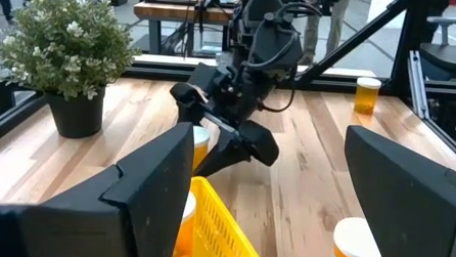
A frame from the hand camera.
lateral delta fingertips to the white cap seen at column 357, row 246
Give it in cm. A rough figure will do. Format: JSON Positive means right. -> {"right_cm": 8}
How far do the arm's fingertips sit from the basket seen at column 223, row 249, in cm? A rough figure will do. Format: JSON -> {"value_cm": 23}
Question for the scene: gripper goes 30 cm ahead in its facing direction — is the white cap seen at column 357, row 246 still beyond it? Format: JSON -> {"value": false}
